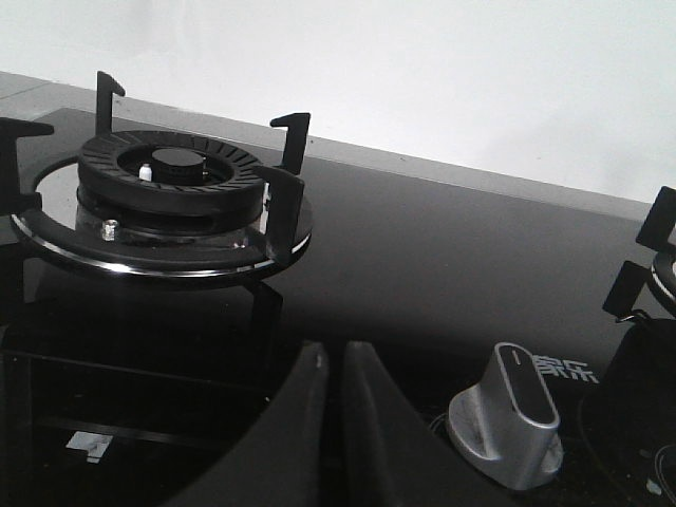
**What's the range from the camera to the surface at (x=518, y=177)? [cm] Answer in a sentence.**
The surface at (x=518, y=177) appears at a camera distance of 60.5 centimetres.

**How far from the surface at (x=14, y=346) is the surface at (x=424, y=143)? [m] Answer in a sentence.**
The direct distance between the surface at (x=424, y=143) and the surface at (x=14, y=346) works out to 0.472 metres.

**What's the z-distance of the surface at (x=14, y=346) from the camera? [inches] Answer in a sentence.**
The camera sees the surface at (x=14, y=346) at a depth of 8.0 inches.

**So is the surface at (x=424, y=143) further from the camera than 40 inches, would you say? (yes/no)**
no

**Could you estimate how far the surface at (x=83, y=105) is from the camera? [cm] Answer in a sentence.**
Seen from the camera, the surface at (x=83, y=105) lies at a depth of 51.4 centimetres.

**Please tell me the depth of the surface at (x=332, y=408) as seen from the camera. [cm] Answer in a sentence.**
Along the camera's viewing axis, the surface at (x=332, y=408) is 20.8 centimetres out.

